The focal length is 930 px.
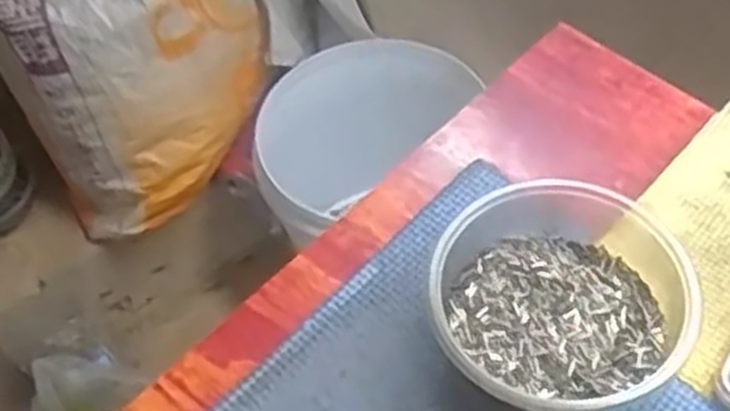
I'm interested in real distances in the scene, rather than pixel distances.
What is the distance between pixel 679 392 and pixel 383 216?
17.3cm

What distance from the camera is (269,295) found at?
0.468 m

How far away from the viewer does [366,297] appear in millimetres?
449

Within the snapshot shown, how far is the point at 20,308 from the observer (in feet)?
3.676

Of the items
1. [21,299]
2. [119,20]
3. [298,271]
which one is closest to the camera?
[298,271]

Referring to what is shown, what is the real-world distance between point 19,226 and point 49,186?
60 mm

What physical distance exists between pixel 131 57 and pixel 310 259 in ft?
1.937

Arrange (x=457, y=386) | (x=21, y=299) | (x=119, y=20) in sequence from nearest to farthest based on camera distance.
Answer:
(x=457, y=386) < (x=119, y=20) < (x=21, y=299)

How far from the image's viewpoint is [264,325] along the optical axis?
46.0 cm

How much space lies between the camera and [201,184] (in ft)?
3.616

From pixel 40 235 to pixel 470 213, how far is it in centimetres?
85.6

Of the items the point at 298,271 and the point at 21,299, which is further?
the point at 21,299

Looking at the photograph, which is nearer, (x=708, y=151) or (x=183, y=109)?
(x=708, y=151)

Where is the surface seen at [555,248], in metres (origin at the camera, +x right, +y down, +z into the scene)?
(0.092, 0.021, 0.442)

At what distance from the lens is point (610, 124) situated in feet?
1.743

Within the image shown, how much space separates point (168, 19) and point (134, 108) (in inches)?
4.03

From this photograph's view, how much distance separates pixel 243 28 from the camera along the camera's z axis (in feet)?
3.654

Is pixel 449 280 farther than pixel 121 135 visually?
No

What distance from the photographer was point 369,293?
0.450 m

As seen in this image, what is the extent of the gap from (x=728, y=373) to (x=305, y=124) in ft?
2.802

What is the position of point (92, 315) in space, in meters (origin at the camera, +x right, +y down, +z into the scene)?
(-0.339, 0.139, 1.175)

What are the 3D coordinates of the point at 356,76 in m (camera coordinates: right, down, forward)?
(-0.010, -0.158, 1.163)

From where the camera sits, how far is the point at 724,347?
16.64 inches
